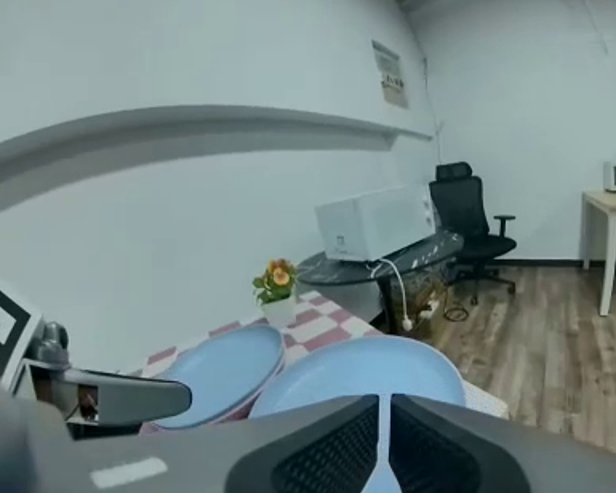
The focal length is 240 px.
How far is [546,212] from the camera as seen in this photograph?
1.456 meters

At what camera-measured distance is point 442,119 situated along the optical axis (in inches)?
79.73

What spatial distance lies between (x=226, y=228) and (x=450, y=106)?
228.9cm

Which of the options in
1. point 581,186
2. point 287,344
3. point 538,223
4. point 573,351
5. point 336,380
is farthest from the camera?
point 538,223

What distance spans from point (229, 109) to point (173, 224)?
1.672 ft

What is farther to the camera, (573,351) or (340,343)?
(573,351)

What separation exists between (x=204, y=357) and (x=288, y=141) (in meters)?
1.156

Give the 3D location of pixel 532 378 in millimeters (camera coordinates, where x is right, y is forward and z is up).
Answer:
(989, 674, -611)

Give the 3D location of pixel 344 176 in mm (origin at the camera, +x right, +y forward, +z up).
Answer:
(223, 1545, 455)

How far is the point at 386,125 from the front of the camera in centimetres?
161.2

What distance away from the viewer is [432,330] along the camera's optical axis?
53.32 inches

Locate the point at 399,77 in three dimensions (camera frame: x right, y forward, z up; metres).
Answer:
(0.673, 1.769, 1.481)

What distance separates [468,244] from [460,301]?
1.543 ft

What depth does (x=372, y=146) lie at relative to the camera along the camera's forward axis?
1.731 metres

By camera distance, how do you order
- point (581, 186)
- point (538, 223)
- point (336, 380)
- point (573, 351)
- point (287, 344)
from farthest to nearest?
point (538, 223) → point (581, 186) → point (573, 351) → point (287, 344) → point (336, 380)

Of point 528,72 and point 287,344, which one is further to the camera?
point 528,72

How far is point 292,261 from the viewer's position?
1.290m

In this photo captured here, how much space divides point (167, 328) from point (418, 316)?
138.5 centimetres

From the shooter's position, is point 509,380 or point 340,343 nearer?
point 340,343

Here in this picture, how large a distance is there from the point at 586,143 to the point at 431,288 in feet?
6.174

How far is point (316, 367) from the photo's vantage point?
0.322 m

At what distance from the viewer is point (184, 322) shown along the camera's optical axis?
37.97 inches

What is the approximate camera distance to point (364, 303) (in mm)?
1586
